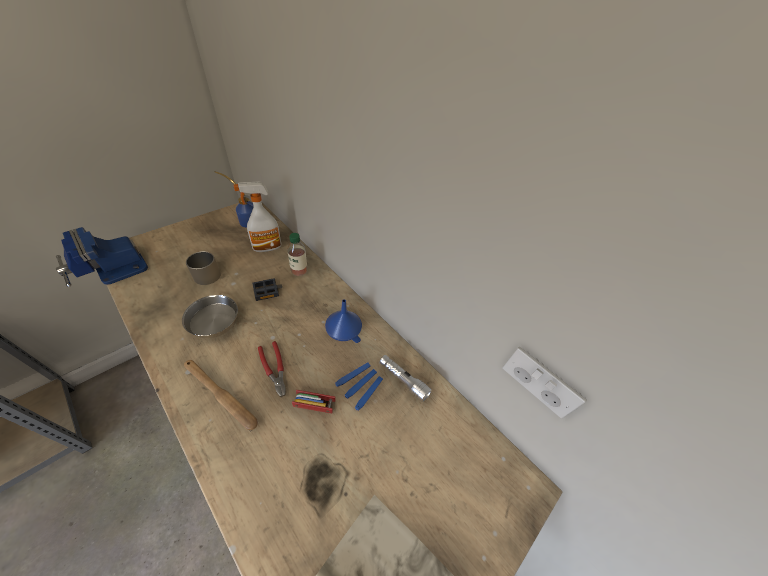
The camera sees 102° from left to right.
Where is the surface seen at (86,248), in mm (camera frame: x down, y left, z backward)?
(-118, 887, -936)

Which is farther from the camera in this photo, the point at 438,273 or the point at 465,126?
the point at 438,273

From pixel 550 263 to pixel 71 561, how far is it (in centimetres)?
195.5

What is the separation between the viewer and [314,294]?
1070 millimetres

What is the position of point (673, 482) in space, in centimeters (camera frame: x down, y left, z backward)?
(32.6, -48.6, -52.6)

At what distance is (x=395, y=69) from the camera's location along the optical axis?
0.566 meters

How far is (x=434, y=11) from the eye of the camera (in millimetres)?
469

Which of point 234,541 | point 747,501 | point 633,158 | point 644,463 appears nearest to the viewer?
point 633,158

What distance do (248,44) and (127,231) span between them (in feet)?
3.232

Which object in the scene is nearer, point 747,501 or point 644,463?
point 747,501

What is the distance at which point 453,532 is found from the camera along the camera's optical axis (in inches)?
26.48

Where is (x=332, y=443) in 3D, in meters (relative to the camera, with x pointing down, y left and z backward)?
(0.379, 0.125, -0.765)

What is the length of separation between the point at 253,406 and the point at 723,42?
982 millimetres

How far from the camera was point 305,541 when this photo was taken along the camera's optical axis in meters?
0.638

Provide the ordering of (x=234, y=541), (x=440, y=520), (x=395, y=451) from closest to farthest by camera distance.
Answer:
(x=234, y=541) < (x=440, y=520) < (x=395, y=451)

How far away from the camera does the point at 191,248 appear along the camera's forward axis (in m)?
1.155

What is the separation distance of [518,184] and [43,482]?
7.011 feet

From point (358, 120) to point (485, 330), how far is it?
0.546 metres

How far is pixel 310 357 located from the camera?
2.991ft

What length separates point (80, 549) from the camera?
1228 millimetres

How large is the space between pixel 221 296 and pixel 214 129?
33.22 inches

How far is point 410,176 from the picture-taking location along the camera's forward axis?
0.657 m

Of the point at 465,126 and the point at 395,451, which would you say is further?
the point at 395,451
